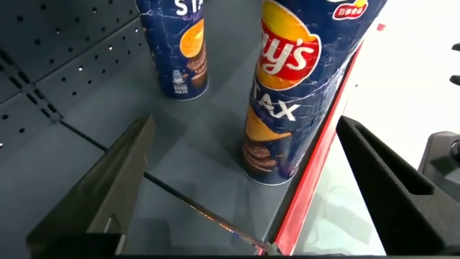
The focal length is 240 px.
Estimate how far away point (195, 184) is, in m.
0.244
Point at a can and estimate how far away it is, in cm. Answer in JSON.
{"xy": [171, 17], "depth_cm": 22.5}
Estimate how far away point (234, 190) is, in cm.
24.1
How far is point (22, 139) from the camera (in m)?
0.271
